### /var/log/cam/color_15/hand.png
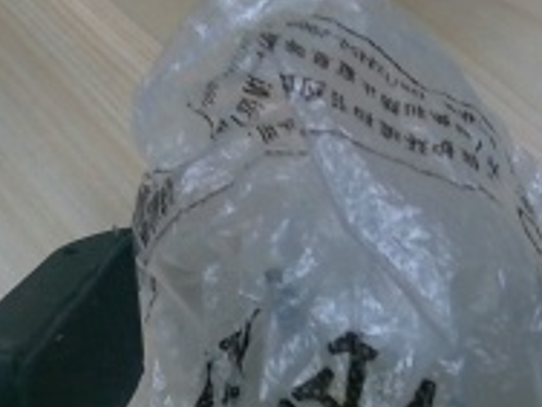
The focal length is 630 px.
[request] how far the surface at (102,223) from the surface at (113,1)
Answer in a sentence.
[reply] I'd say 7.9 cm.
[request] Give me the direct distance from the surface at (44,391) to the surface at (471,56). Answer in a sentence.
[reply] My estimate is 16.1 cm.
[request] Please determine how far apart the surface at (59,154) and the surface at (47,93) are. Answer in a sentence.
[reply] It comes to 2.3 cm.
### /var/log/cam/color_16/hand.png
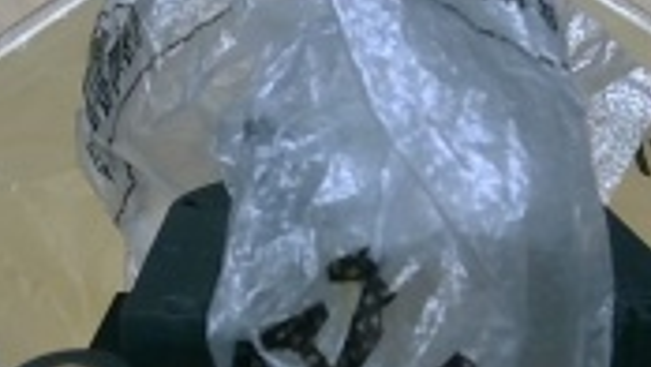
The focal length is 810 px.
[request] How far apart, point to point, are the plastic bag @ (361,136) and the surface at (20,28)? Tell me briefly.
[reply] Around 14.9 cm.
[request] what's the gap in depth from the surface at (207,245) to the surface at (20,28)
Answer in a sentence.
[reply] The surface at (20,28) is 11.6 cm farther back.
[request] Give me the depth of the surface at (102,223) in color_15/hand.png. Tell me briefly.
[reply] About 17.1 cm from the camera.
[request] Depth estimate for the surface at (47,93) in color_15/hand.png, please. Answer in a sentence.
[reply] It's roughly 19.3 cm from the lens.
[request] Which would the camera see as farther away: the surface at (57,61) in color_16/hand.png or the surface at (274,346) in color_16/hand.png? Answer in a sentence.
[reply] The surface at (57,61) in color_16/hand.png is farther.
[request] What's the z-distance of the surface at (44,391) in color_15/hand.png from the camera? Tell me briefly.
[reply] Approximately 6.8 cm.
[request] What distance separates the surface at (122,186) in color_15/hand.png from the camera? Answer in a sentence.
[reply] It's roughly 17.6 cm from the lens.
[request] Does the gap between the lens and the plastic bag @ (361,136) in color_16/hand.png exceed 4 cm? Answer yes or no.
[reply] yes
